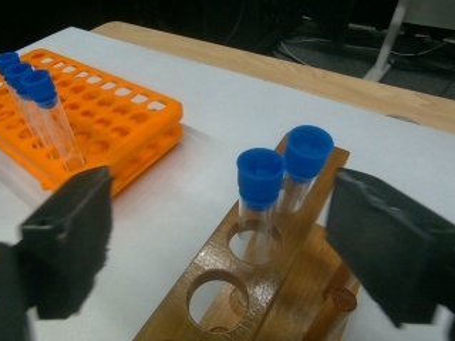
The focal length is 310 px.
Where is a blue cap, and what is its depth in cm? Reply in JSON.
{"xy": [309, 147], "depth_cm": 11.1}
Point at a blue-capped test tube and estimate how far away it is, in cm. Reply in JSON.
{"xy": [37, 81], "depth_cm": 17.4}
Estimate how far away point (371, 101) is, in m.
0.36
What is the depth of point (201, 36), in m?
1.54
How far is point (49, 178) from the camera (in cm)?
24.0
